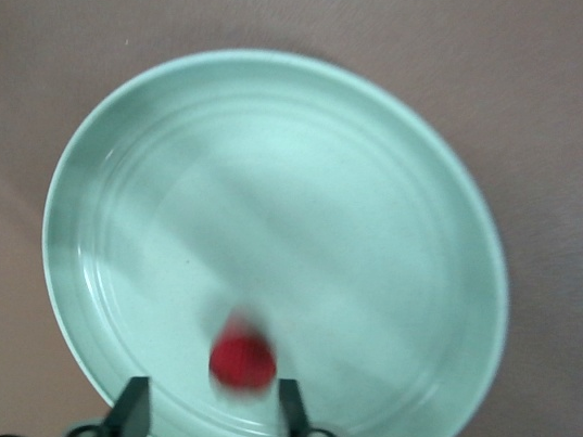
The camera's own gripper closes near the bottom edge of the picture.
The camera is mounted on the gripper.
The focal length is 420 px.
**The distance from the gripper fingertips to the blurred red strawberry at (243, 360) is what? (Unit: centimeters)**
4cm

